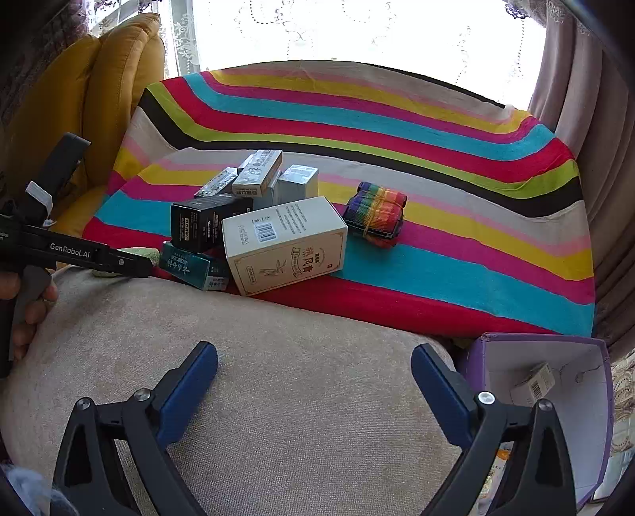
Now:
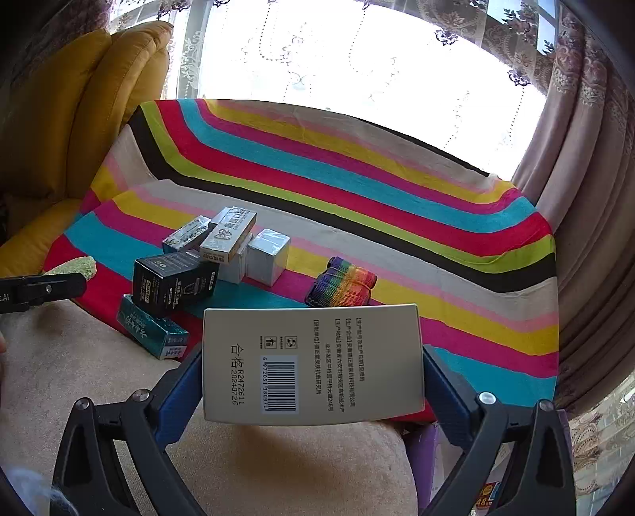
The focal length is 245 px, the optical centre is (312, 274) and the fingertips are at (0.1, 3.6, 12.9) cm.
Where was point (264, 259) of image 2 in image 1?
[295, 189]
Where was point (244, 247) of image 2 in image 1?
[274, 181]
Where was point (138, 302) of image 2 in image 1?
[178, 243]
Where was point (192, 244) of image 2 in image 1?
[224, 190]
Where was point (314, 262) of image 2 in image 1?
[344, 191]
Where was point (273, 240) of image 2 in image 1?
[302, 172]
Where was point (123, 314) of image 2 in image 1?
[164, 258]
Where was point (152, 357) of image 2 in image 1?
[195, 292]
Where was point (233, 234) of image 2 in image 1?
[263, 170]
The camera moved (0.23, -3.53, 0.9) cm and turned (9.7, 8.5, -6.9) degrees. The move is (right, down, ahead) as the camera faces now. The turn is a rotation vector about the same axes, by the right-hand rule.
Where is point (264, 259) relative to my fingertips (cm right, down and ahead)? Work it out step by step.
In image 1: (295, 189)
Lens distortion: too large to triangulate
Depth ≈ 24.9 cm
Right of the camera = (x − centre x) × depth / focal length = (264 − 312) × 24.9 / 245 = -4.9 cm
Down from the camera = (y − centre y) × depth / focal length = (259 − 274) × 24.9 / 245 = -1.5 cm
Offset = (right, down, depth) − fingertips = (-4.9, -1.5, 24.9) − (0.1, 3.6, 12.9) = (-5.0, -5.1, 12.0) cm
Between the fingers? no
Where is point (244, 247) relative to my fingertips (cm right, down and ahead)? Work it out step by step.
In image 1: (274, 181)
Lens distortion: too large to triangulate
Depth ≈ 24.3 cm
Right of the camera ≈ -7.0 cm
Down from the camera ≈ -2.8 cm
Offset = (right, down, depth) − fingertips = (-7.0, -2.8, 24.3) − (0.1, 3.6, 12.9) = (-7.1, -6.4, 11.4) cm
Between the fingers? no
